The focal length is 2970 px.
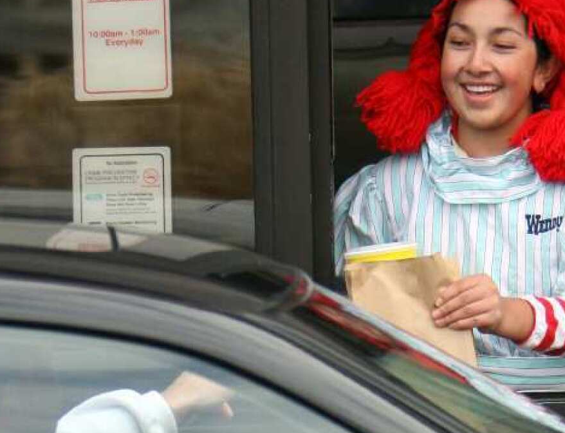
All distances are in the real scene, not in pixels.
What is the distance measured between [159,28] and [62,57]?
31cm

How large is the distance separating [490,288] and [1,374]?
3.63 m

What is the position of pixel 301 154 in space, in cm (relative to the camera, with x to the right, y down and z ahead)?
(5, -18, 859)

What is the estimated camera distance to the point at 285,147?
28.2 ft

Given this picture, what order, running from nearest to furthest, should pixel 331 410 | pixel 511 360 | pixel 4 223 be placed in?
pixel 331 410
pixel 4 223
pixel 511 360

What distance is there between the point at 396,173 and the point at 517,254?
574mm

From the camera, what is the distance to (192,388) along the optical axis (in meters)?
3.91

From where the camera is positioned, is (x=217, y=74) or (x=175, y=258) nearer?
(x=175, y=258)

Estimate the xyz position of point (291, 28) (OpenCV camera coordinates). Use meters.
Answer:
(0.03, -0.54, 8.58)

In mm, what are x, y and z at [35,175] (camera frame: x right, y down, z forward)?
(-739, -122, 8872)

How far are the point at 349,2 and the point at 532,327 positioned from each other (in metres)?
4.68

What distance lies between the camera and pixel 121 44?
28.8ft

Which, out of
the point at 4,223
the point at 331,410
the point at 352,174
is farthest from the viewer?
the point at 352,174

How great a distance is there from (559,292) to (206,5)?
142cm

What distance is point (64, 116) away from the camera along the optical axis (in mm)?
8850

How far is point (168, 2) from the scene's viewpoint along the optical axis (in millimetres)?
8776

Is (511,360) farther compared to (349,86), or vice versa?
(349,86)

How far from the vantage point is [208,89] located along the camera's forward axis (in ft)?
28.7

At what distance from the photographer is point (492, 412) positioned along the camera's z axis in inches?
178

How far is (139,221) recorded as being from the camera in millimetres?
8808

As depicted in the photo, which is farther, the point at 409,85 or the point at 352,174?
the point at 352,174

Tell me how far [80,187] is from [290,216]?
66 cm

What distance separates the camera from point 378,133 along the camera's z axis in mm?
8751
